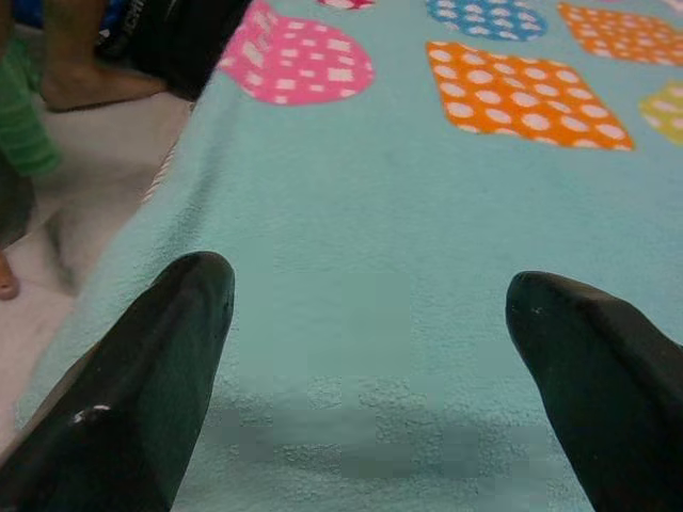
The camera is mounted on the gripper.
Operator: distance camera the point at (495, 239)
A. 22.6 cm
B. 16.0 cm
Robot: A
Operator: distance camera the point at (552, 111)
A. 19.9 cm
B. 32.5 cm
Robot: B
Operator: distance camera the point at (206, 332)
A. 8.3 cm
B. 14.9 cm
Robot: A
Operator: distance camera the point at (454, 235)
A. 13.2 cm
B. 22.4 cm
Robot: B
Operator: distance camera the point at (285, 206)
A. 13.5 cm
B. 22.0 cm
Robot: B
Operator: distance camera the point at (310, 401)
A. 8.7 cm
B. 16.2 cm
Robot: B
